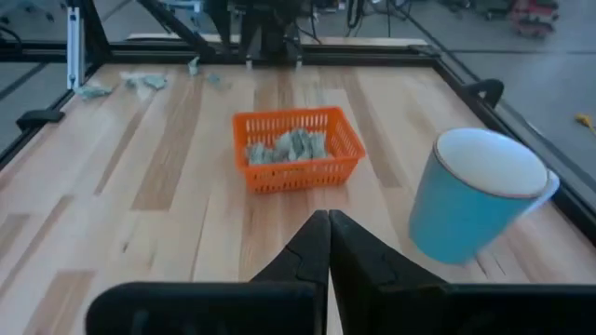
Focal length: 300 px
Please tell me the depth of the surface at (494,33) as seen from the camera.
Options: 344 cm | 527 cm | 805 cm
344 cm

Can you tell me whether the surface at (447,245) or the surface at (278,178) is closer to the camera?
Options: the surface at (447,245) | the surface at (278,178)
the surface at (447,245)

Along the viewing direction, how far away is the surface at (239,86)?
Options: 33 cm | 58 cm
58 cm

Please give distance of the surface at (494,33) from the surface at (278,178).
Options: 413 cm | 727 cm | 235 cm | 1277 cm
413 cm

